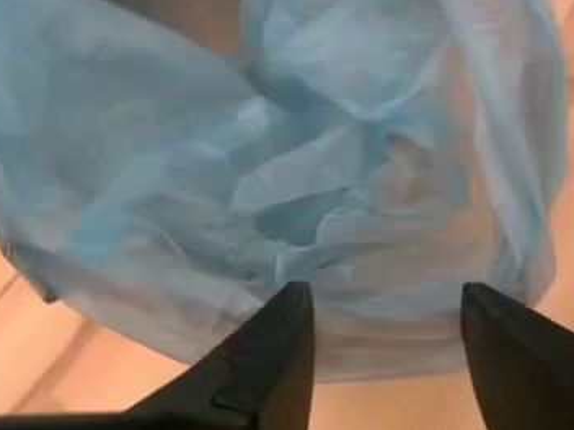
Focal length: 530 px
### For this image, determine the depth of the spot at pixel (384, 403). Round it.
Roughly 32 centimetres from the viewpoint.

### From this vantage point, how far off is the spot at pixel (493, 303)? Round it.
It's roughly 9 centimetres from the lens.

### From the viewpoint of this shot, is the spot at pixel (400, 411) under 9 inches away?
no

